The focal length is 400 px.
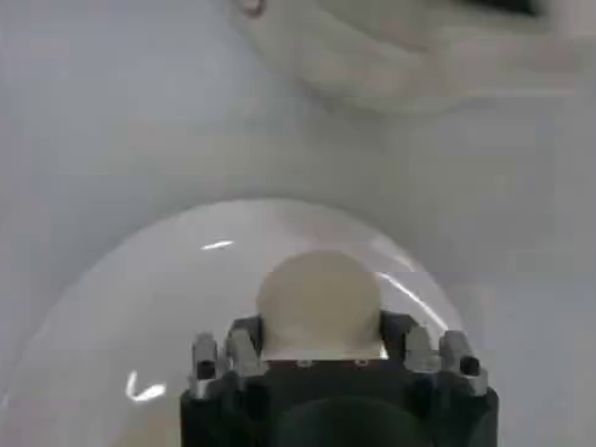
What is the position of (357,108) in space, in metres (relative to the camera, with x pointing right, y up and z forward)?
(0.046, 0.088, 0.311)

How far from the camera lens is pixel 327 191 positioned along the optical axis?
0.988ft

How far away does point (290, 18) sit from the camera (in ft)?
0.808

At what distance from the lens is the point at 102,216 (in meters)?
0.274

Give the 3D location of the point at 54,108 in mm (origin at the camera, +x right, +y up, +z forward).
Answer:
(-165, 77, 274)

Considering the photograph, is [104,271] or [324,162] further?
[324,162]

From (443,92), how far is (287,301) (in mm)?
177

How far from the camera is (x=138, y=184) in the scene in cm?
27.9

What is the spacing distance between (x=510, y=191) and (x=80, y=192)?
32.6 cm

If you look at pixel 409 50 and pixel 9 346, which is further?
pixel 9 346

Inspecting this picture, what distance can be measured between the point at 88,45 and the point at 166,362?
22.4 centimetres

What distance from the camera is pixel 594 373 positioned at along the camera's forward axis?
323 mm

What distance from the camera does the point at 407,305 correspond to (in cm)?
28.1

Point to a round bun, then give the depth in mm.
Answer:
(317,307), 175 mm

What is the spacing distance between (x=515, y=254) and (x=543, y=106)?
132mm

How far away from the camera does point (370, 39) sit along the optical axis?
0.224 metres

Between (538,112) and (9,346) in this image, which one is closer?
(9,346)

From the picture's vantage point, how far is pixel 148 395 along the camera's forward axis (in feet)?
0.862
